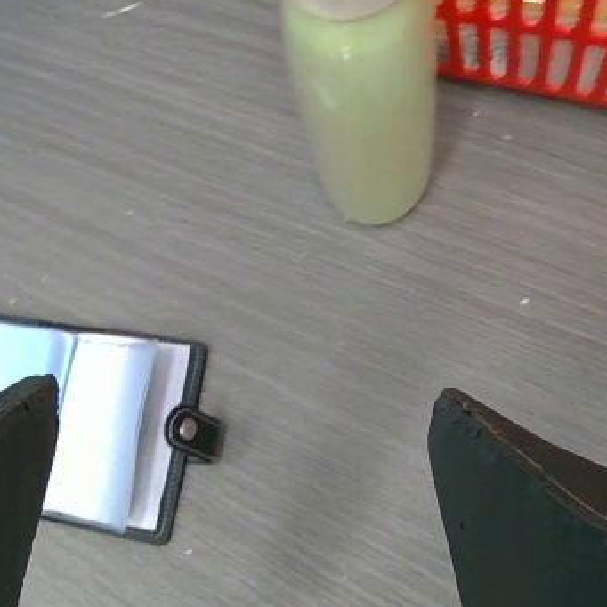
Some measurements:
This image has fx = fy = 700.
The lateral offset of the card holder located at (x=132, y=424) from the gripper fingertips is 6 centimeters to the left.
Projected onto the approach axis, the distance from the fingertips to the card holder located at (x=132, y=424) comes to 10 centimeters.
